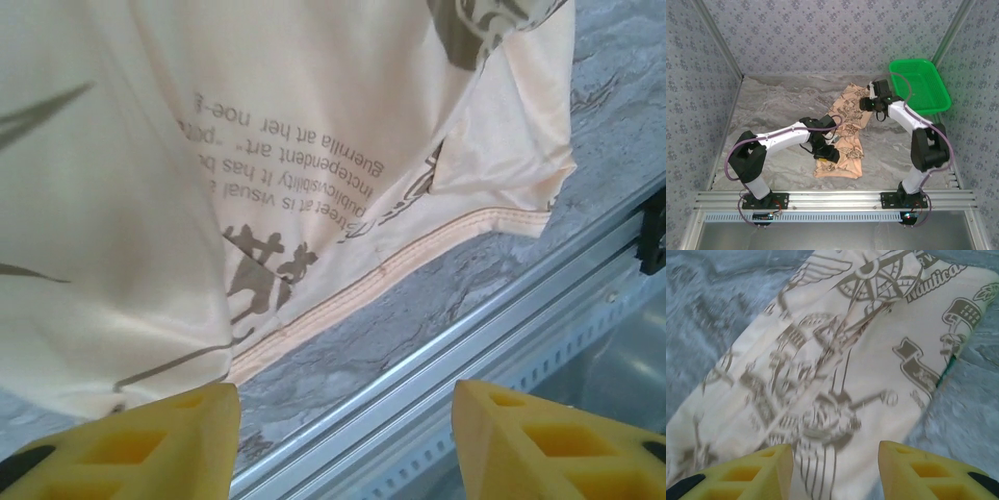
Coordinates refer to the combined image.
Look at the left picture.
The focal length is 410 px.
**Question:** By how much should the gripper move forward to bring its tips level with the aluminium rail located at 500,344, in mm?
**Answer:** 139 millimeters.

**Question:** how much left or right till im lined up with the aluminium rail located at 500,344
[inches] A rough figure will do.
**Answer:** Right 4 inches.

